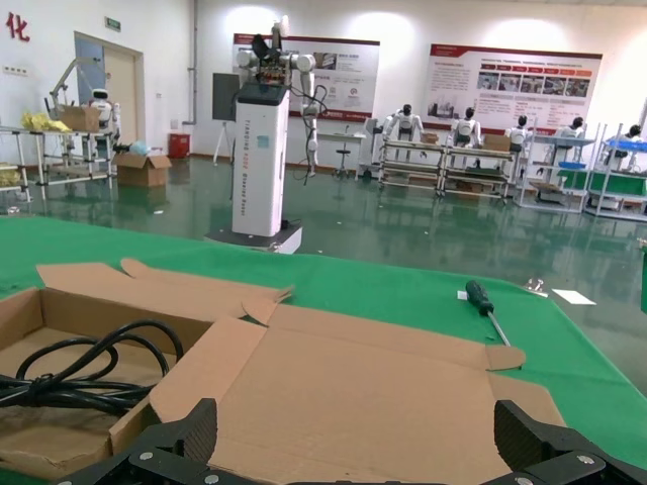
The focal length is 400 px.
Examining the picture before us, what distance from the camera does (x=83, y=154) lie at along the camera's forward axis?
16.252 ft

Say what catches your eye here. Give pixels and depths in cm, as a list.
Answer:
- flat lid (375, 395): 37.5 cm

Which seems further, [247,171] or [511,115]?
[511,115]

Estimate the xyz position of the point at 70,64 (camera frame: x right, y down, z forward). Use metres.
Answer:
(-3.356, -2.376, 5.141)

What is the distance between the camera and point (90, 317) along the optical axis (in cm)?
47.7

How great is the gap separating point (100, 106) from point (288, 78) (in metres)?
3.519

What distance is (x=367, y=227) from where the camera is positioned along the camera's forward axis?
4119 mm

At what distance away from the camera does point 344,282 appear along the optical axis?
2.369 feet

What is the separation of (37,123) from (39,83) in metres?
1.244

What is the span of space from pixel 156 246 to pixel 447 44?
6376mm

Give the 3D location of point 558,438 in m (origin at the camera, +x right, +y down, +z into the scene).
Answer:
(0.072, 0.060, 0.121)

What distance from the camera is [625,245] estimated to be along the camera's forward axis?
13.989 ft

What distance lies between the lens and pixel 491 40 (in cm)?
584.2

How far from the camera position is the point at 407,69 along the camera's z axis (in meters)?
6.183

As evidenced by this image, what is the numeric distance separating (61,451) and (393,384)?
11.62 inches

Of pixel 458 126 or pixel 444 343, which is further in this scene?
pixel 458 126

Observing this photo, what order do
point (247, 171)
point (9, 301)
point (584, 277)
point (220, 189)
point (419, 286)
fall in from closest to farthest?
1. point (9, 301)
2. point (419, 286)
3. point (247, 171)
4. point (584, 277)
5. point (220, 189)

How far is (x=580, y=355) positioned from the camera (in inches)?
21.30
